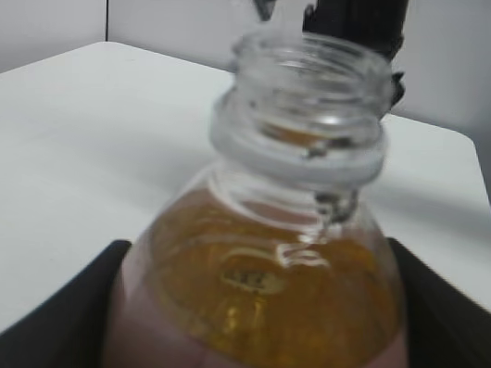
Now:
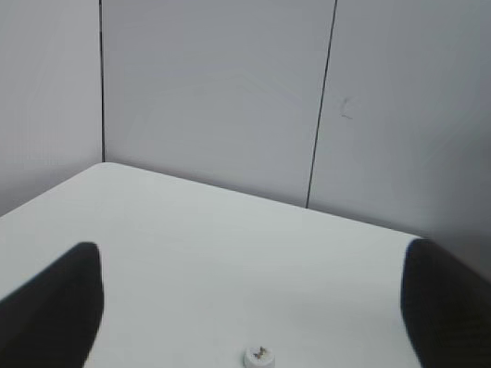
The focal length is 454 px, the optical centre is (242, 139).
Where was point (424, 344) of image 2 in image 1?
on the gripper
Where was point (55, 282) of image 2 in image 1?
on the gripper
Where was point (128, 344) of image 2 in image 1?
[133, 199]
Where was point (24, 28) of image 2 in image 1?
out of view
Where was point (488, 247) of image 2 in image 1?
out of view
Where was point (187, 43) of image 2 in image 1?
out of view
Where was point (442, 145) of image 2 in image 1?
out of view
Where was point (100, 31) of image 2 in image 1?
out of view
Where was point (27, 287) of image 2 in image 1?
on the gripper
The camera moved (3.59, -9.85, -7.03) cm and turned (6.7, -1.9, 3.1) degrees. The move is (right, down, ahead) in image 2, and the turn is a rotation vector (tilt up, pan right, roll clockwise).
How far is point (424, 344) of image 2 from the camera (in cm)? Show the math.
Match in image 1: it moves with the camera, so can't triangulate
Estimated depth ≈ 10.7 cm
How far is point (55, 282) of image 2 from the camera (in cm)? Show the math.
Match in image 1: it moves with the camera, so can't triangulate
Estimated depth ≈ 9.5 cm
